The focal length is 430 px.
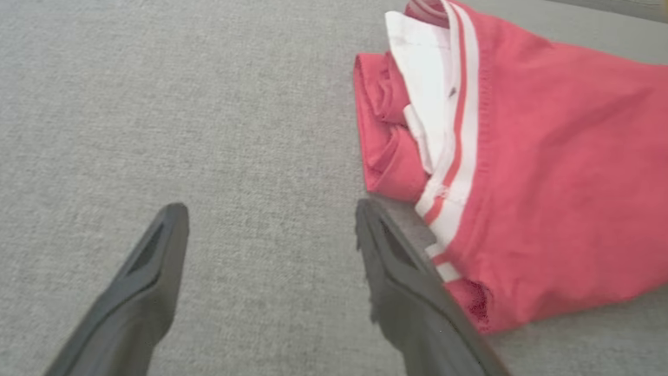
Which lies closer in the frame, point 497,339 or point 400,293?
point 400,293

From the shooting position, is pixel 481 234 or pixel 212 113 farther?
pixel 212 113

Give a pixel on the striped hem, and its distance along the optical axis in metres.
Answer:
[453, 193], 0.165 metres

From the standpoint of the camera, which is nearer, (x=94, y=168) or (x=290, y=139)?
(x=94, y=168)

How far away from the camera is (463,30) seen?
0.686 ft

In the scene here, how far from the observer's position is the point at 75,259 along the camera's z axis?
5.49 inches

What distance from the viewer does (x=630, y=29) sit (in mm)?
368

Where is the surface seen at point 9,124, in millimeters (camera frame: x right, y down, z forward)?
(-147, -29, 172)

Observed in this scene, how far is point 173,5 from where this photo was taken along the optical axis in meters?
0.26

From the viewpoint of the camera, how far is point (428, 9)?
0.23 metres

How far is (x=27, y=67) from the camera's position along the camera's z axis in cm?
19.9

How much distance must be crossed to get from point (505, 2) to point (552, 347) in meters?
0.30

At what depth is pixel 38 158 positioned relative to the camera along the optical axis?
0.16 metres

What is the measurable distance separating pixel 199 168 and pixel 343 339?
0.09 metres

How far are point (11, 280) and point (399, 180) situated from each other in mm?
147

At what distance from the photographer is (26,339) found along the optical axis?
0.398ft

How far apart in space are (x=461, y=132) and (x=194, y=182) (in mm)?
111

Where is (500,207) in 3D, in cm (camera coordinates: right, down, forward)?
(5.9, 0.7, 16.4)
